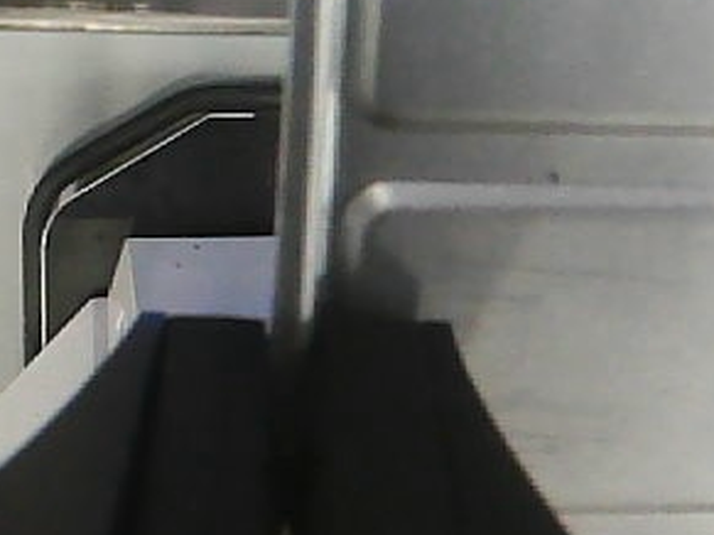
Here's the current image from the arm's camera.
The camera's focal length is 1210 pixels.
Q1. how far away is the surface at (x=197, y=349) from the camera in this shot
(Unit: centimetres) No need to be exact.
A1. 11 centimetres

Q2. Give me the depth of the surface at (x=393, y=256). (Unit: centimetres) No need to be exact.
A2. 12 centimetres

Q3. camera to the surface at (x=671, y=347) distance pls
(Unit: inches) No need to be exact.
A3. 5 inches

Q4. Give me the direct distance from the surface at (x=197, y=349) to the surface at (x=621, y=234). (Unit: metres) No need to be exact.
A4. 0.05 metres

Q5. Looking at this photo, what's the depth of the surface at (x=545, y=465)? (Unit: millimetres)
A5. 140 millimetres

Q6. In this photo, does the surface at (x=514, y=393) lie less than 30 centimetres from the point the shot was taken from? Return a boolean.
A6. true

